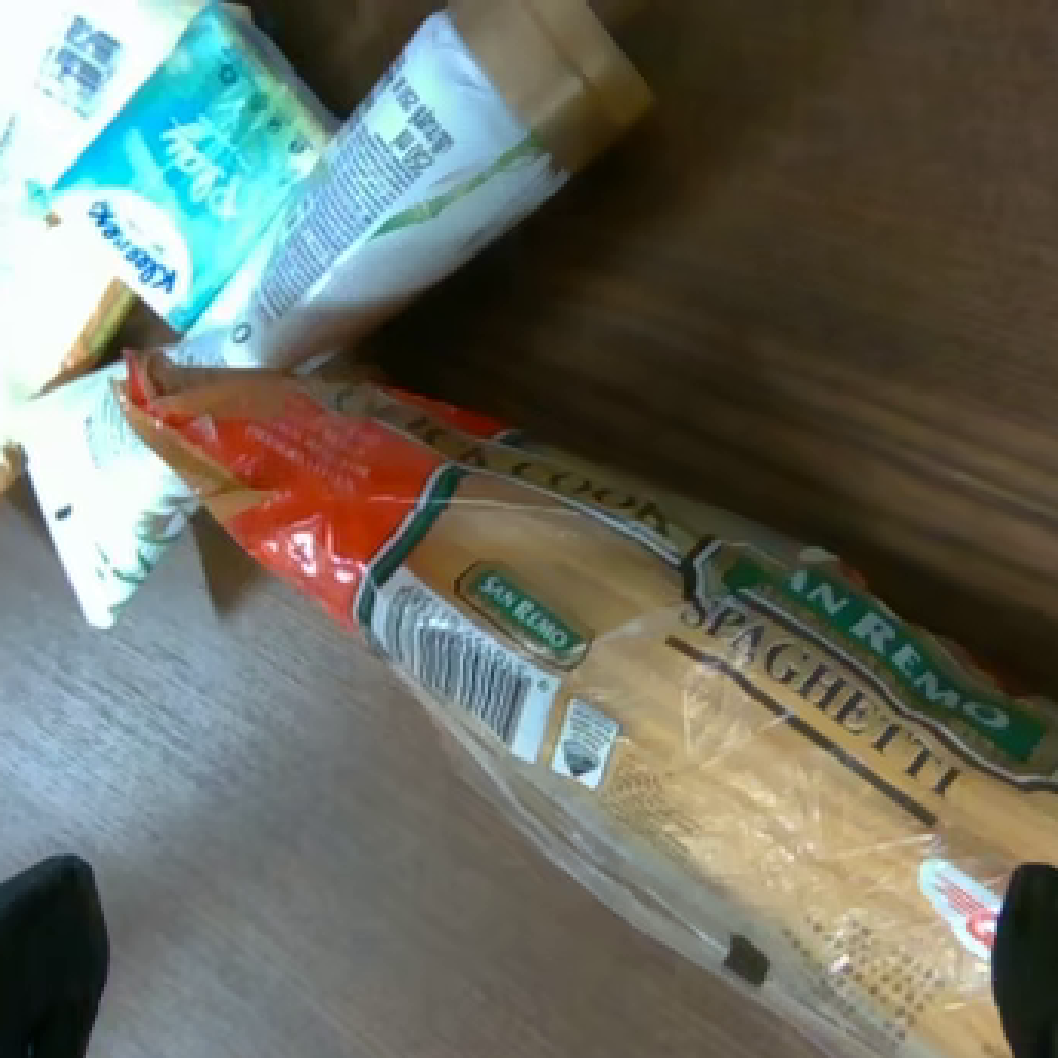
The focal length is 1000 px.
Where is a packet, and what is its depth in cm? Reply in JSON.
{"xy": [749, 752], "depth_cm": 17.0}
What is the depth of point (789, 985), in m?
0.174
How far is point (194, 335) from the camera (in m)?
0.283
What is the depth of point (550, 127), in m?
0.223
